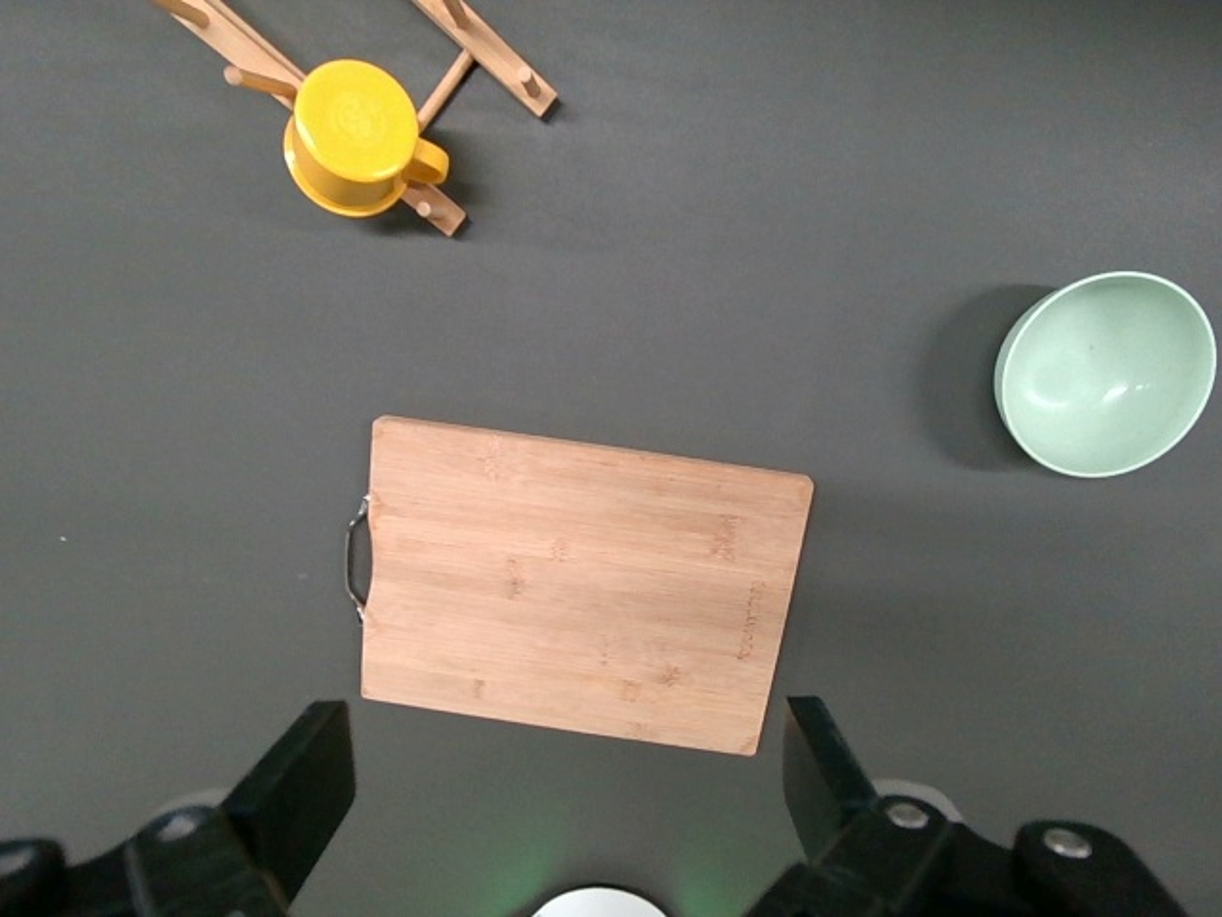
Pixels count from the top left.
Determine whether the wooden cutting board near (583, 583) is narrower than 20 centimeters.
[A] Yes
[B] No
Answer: B
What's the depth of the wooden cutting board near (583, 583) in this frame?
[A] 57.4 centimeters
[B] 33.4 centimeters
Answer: A
